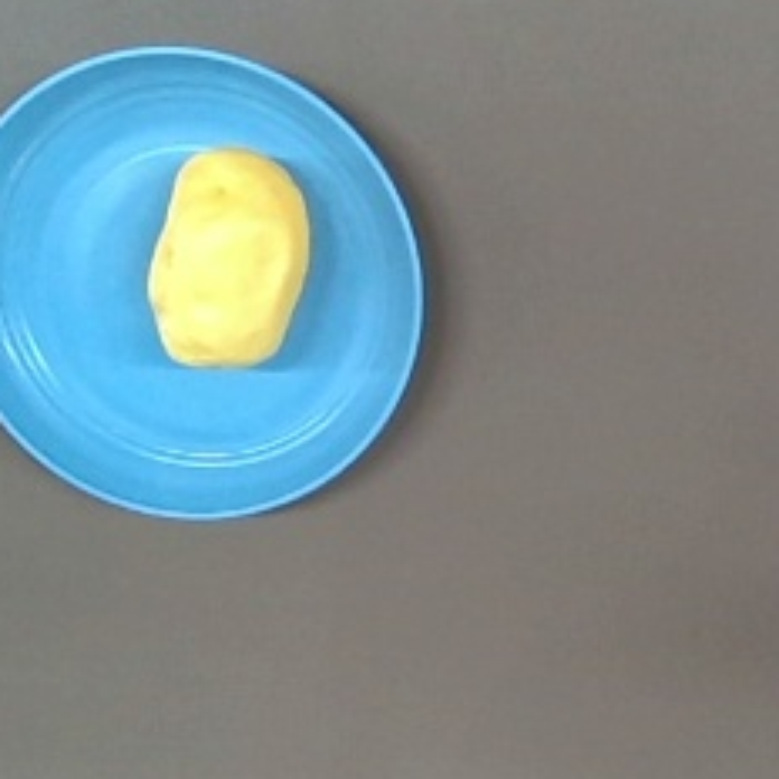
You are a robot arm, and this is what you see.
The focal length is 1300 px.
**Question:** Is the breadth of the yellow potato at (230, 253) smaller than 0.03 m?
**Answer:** No

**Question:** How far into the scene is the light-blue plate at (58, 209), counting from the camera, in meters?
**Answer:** 0.549 m

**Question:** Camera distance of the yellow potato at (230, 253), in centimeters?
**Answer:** 50.8 cm

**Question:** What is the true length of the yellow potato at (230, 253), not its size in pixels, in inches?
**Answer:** 3.4 in

